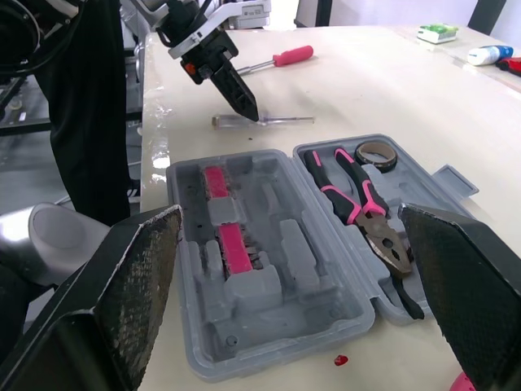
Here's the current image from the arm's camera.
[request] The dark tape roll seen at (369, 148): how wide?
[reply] Probably around 4.4cm.
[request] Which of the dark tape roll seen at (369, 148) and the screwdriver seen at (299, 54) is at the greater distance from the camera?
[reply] The screwdriver is more distant.
